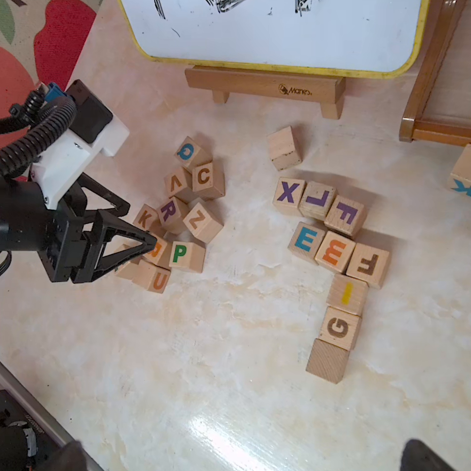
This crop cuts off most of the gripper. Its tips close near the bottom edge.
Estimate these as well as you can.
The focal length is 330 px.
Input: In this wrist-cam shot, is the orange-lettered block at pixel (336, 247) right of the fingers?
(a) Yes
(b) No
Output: a
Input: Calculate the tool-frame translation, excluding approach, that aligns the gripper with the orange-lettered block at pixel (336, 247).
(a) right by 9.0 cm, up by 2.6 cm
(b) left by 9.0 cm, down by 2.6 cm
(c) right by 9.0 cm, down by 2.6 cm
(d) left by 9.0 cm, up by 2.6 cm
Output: c
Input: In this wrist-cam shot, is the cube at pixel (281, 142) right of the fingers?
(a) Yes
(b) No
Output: a
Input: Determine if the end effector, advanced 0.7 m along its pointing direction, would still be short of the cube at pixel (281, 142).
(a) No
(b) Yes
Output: a
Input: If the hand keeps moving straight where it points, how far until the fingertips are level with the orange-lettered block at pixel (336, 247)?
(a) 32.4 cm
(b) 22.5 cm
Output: b
